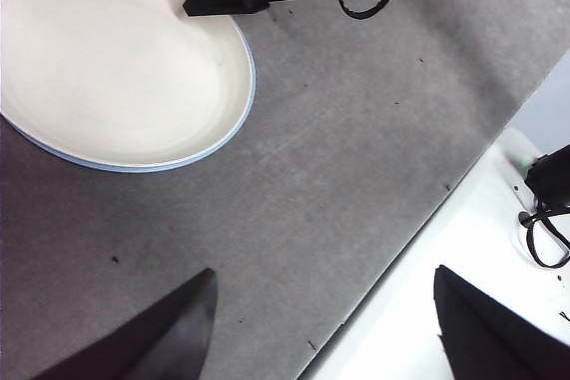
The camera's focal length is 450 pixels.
the white plate at (121, 84) offset above or below gripper aim (wrist camera):
up: 0.3 inches
the white plate at (121, 84) ahead of fingertips along the approach axis:
10.1 inches
the white plate at (121, 84) L/R of the jaws:
left
